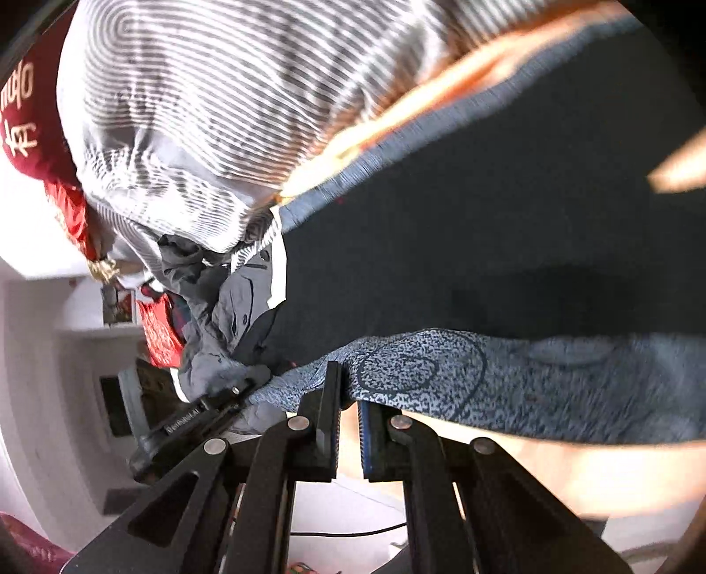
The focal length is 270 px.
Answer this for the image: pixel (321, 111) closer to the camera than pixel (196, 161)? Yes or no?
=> yes
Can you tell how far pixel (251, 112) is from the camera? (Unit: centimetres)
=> 27.8 centimeters
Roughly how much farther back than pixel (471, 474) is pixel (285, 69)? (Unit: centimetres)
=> 16.3 centimeters
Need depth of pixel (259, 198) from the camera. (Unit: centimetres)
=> 45.0 centimeters
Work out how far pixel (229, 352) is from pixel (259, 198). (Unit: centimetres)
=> 40.3 centimeters
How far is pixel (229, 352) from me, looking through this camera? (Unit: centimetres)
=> 64.5 centimeters
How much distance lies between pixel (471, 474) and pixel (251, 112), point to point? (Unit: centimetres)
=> 40.2 centimeters
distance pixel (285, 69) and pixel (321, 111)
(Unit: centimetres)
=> 7.7 centimeters
